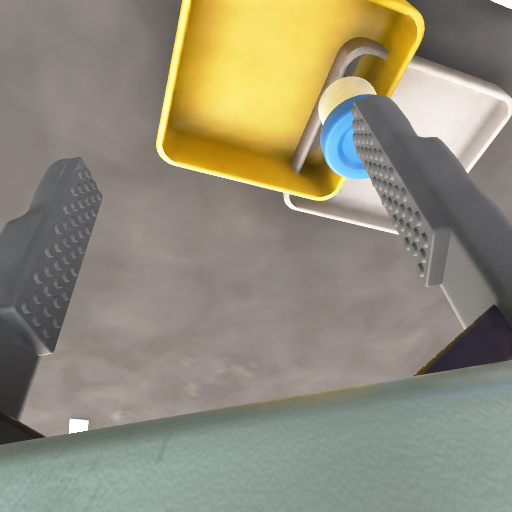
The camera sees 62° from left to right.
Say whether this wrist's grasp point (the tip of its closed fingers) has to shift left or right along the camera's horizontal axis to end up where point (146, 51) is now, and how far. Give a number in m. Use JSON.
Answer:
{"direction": "left", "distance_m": 0.039}

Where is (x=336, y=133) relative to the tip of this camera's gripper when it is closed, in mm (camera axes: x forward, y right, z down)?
(21, 39, -11)

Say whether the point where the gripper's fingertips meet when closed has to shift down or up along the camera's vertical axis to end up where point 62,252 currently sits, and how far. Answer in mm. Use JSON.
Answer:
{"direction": "down", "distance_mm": 31}

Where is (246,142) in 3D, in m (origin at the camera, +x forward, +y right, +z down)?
(0.224, -0.005, -0.059)

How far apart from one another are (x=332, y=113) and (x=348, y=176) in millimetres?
25

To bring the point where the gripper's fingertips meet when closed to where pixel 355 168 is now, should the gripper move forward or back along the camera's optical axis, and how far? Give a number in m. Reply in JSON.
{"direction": "forward", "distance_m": 0.031}

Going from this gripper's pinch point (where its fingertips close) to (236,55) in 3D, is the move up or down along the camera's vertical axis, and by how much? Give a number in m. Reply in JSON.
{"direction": "up", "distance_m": 0.059}

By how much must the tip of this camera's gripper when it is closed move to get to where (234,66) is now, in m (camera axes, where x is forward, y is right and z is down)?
(0.068, 0.001, -0.056)

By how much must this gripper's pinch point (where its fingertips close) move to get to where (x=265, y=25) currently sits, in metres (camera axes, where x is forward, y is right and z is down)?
(0.056, 0.015, -0.069)

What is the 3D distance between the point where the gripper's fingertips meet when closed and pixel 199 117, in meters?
0.093

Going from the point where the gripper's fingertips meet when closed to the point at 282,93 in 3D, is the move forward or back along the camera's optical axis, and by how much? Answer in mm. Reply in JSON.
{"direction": "forward", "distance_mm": 77}

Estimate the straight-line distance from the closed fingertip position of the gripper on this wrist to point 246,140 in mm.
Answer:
97

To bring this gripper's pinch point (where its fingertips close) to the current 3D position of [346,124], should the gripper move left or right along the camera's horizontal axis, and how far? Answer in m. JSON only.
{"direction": "right", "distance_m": 0.042}

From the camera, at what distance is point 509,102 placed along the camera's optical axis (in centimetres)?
20.1

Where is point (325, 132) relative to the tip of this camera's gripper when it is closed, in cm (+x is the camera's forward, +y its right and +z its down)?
(2.3, 3.6, -1.2)

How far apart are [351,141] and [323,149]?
0.010 metres

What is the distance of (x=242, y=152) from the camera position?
0.220 metres

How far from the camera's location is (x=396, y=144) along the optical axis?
0.102 m

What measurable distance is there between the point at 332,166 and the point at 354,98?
2.5 cm

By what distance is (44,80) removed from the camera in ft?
0.666
